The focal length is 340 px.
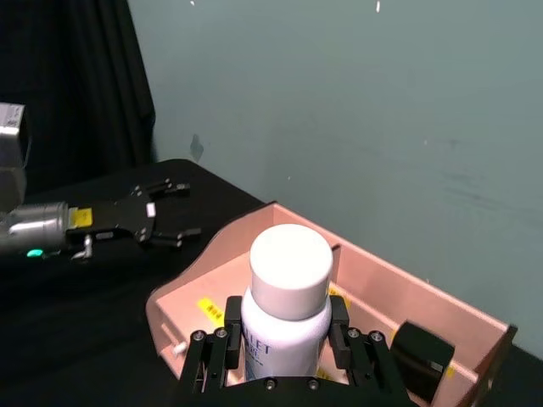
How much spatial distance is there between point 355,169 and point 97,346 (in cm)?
42.4

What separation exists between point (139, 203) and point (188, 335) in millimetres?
183

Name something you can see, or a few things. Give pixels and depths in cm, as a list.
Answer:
- white cap [291,264]: 12.8 cm

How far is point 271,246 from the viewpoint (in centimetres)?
13.5

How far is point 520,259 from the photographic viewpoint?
0.383m

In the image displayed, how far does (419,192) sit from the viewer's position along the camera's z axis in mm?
449

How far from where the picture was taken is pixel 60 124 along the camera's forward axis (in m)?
0.927

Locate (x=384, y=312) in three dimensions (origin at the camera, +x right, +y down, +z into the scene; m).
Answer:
(0.120, 0.113, 0.345)

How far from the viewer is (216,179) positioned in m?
0.811

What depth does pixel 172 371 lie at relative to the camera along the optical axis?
1.211ft

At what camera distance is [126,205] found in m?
0.411

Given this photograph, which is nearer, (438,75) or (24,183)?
(24,183)

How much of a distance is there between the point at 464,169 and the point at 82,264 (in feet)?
1.861

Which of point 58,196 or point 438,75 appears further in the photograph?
point 58,196

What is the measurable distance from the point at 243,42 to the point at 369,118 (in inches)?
11.52

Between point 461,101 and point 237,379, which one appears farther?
point 461,101

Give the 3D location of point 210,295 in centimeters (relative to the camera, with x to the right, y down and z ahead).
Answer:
(-6.3, 10.0, 36.1)

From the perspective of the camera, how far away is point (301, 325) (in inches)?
5.27
